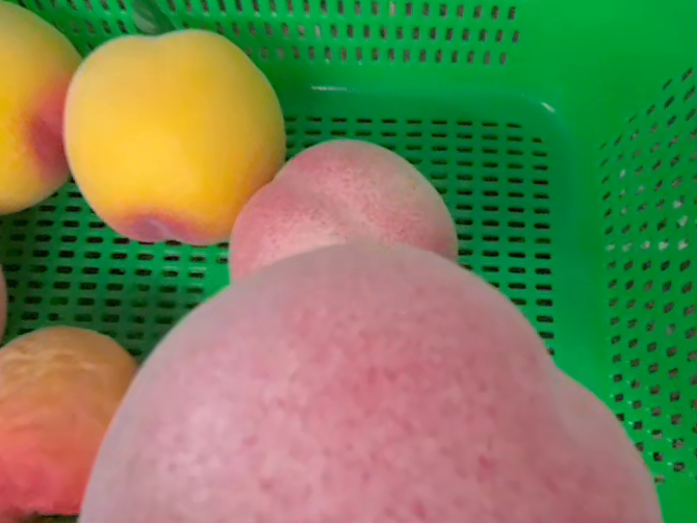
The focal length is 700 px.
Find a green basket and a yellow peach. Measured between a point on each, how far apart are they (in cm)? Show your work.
Green basket: at (499, 14), depth ≈ 29.5 cm
Yellow peach: at (174, 109), depth ≈ 24.9 cm
Difference in the image plane ≈ 13.3 cm
Depth difference = 29.5 - 24.9 = 4.6 cm
Total distance = √(difference in the image plane² + depth difference²) = √(13.3² + 4.6²) = 14.1 cm
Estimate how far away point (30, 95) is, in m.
0.263
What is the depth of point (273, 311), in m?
0.083
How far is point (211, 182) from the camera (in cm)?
25.3
